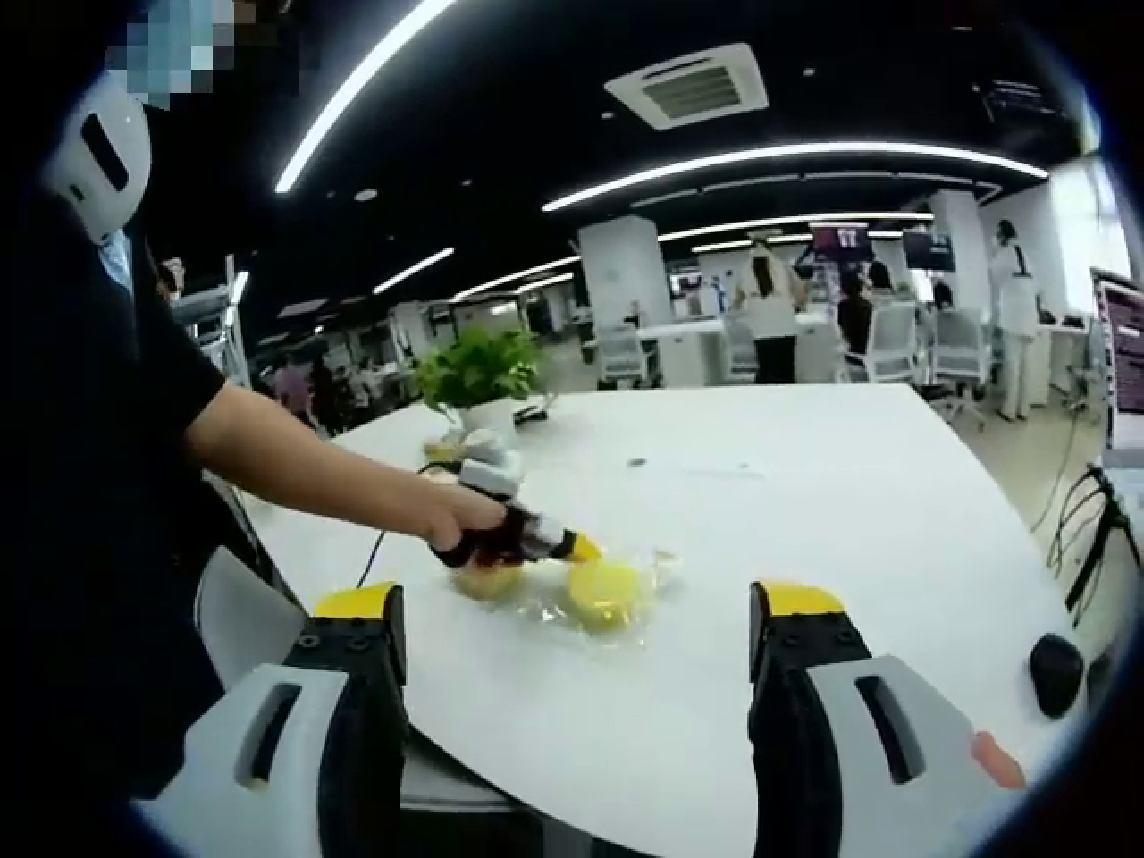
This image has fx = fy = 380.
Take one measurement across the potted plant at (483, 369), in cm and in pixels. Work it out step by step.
Physical size ~ 23.4 cm
Edge pixels: (459, 412), (504, 333)
Apparent size = sqrt((504 - 459)**2 + (412 - 333)**2) = 91 px
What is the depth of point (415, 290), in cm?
504.6
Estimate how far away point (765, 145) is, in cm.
267.2
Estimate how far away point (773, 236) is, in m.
4.904
